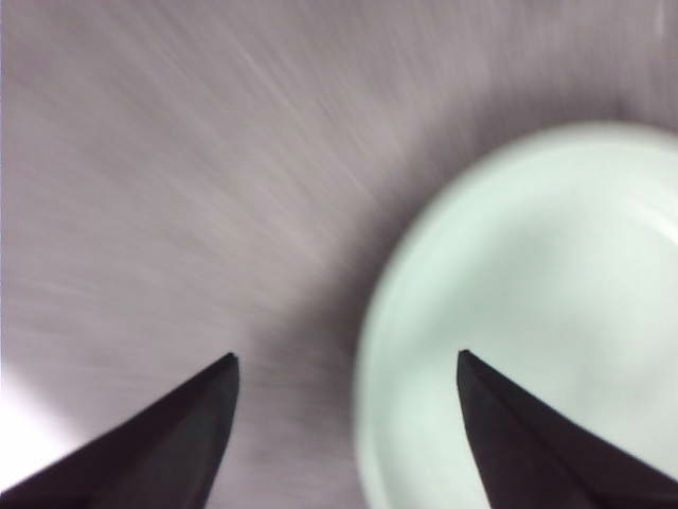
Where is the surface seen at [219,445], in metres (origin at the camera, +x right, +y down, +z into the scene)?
(-0.029, 0.043, 0.108)

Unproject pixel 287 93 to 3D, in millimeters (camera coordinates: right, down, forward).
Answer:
(-24, -64, 192)

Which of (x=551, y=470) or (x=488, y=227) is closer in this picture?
(x=551, y=470)

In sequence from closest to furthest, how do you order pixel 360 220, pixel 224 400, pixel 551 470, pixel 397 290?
pixel 551 470 < pixel 224 400 < pixel 397 290 < pixel 360 220

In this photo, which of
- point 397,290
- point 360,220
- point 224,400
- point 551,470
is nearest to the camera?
point 551,470

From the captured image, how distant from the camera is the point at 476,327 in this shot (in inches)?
7.67

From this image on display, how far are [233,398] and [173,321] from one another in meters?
0.08

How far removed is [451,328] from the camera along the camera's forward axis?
7.60 inches

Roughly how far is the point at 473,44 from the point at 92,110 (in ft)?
0.51

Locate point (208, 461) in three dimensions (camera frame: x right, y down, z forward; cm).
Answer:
(-3.0, 4.4, 10.2)

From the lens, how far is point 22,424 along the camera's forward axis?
0.580 ft

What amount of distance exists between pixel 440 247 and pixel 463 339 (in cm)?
4.0

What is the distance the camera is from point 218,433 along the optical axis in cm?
10.7

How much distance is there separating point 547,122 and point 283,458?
17.9 cm

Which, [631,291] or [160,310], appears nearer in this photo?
[160,310]

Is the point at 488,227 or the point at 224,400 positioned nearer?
the point at 224,400

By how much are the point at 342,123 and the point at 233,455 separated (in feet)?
0.46

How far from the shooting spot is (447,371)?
0.19 meters

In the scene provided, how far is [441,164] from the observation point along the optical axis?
0.659 ft

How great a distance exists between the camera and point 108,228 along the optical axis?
0.18m

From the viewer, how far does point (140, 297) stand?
7.26 inches

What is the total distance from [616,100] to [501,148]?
0.194ft

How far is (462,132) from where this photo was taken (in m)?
0.20
